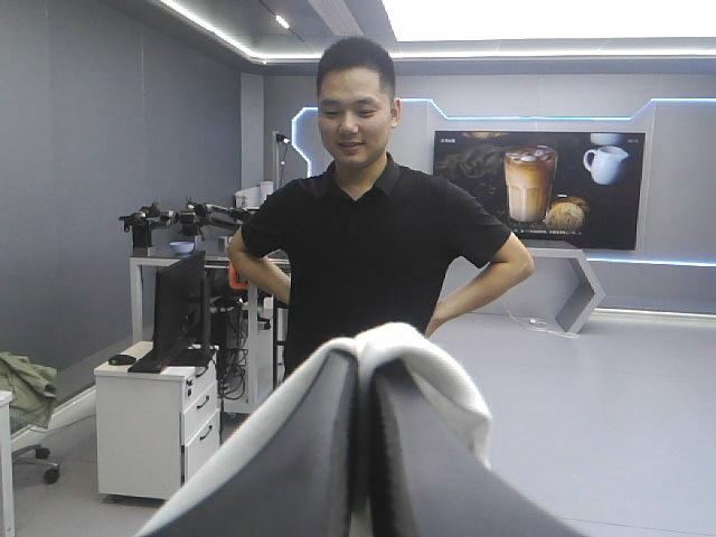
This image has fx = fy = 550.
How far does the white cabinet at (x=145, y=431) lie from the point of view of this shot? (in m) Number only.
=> 2.36
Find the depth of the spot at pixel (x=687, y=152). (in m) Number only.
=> 4.92
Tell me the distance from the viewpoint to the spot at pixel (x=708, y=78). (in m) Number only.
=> 4.87
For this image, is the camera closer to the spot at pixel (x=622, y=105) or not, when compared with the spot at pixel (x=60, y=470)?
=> Nope
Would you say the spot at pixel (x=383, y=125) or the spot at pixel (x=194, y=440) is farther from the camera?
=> spot at pixel (x=194, y=440)
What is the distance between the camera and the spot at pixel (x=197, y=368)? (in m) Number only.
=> 2.40
